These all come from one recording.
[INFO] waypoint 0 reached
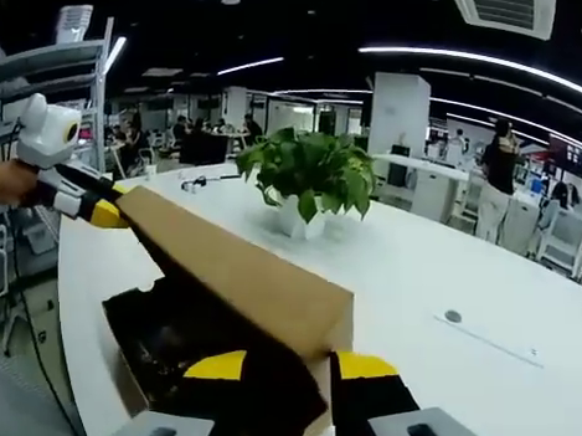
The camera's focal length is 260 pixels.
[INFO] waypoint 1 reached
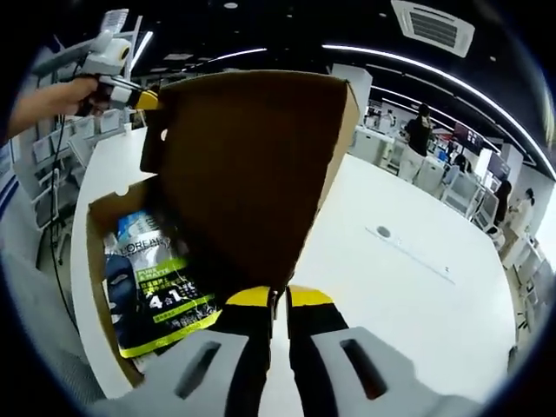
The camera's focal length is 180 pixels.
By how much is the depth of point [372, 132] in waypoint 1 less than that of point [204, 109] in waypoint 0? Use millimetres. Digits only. 3398
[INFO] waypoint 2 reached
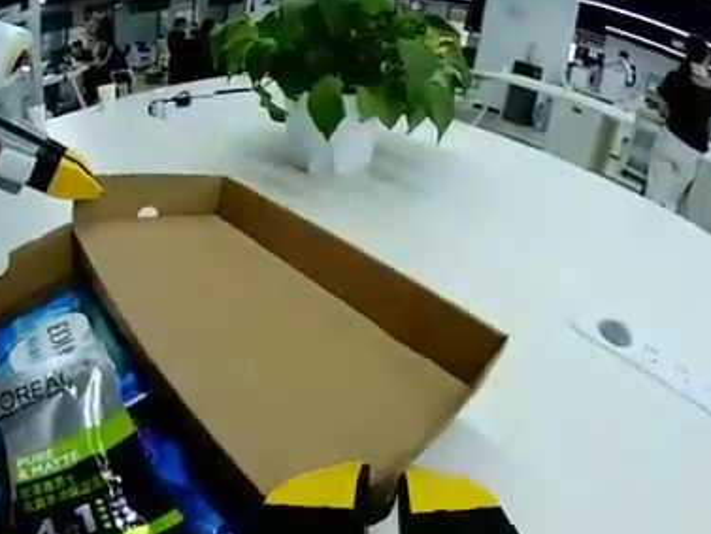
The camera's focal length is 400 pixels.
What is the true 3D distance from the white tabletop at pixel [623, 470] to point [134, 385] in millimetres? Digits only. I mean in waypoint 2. 319
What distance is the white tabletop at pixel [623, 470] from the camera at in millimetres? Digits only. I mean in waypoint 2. 206
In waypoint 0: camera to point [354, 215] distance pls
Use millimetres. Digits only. 935
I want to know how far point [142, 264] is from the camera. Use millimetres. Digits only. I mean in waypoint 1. 160
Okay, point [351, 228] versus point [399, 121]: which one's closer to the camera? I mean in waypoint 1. point [351, 228]
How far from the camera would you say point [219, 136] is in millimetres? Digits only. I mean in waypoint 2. 743
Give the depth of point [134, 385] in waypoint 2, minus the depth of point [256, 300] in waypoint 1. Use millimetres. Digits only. 95
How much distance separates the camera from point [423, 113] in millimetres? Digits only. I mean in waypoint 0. 4960
